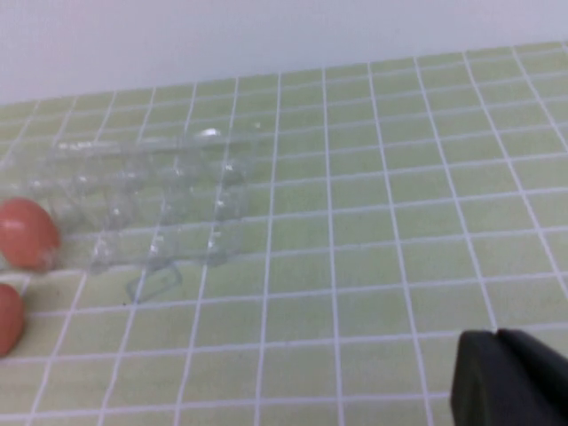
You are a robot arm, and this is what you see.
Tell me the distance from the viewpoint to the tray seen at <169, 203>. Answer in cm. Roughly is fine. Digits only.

47

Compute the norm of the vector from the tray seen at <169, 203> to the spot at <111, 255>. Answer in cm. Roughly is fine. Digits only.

7

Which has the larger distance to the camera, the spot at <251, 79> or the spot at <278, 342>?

spot at <251, 79>

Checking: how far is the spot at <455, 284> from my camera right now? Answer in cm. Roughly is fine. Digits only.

36

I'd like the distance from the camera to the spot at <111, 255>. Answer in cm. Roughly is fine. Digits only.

43

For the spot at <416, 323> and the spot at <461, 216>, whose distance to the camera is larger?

spot at <461, 216>

